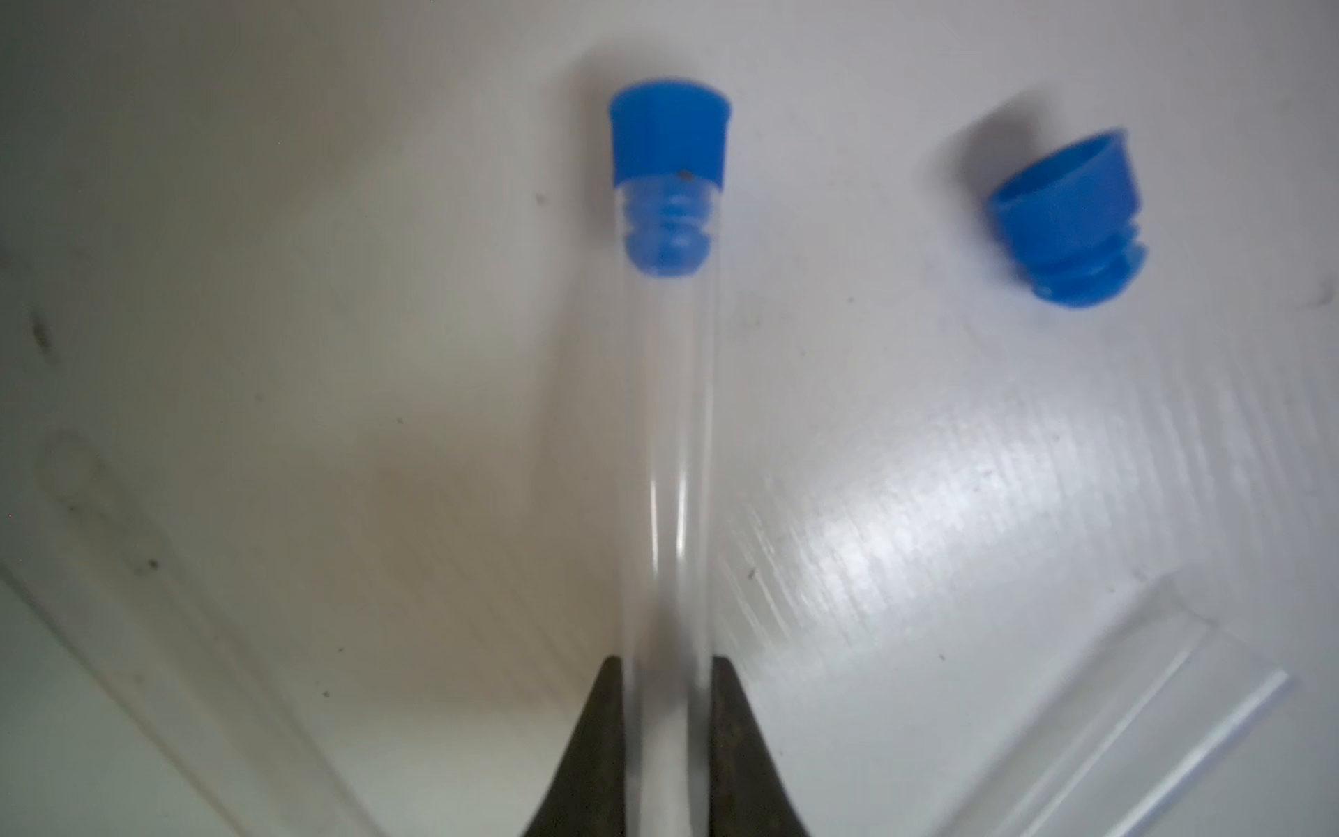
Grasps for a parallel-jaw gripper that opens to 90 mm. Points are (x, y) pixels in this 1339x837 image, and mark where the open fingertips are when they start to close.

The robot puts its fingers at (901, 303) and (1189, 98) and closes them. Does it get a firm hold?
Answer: Yes

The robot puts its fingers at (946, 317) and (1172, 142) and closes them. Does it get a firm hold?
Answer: Yes

